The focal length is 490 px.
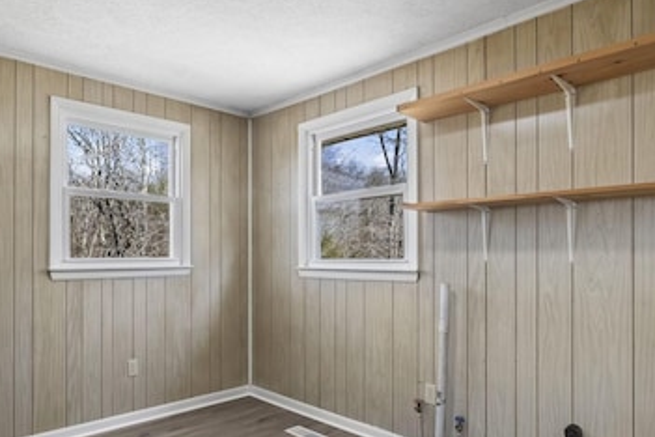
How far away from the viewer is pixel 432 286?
3009 millimetres

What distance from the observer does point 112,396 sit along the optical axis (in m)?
3.13

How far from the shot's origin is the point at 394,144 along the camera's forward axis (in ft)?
11.1

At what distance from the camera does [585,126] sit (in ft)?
8.25

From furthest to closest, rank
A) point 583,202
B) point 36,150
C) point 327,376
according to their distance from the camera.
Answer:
point 327,376
point 36,150
point 583,202

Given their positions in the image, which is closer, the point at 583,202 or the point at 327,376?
the point at 583,202

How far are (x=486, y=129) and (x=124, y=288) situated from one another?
2541 mm

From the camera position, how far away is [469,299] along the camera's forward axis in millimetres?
2842

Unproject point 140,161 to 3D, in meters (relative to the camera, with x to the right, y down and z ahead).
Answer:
(-1.41, -0.42, 3.54)

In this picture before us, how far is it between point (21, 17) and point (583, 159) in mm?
2915

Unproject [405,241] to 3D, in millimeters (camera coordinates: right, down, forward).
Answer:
(471, 165, 3162)

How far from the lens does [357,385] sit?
331 cm

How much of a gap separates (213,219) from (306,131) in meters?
1.02

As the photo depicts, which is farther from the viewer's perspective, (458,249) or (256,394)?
(256,394)

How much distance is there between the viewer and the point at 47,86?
3.03 m

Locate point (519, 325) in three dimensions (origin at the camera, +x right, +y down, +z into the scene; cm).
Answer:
(98, 58, 264)

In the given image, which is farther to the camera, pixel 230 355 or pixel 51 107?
pixel 230 355

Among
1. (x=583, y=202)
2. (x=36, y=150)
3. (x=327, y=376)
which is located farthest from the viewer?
(x=327, y=376)

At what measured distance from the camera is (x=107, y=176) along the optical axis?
334 cm

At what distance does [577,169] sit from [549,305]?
2.20 feet

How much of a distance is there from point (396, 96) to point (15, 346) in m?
2.86

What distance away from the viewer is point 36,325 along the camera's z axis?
2819mm

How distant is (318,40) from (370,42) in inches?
12.2
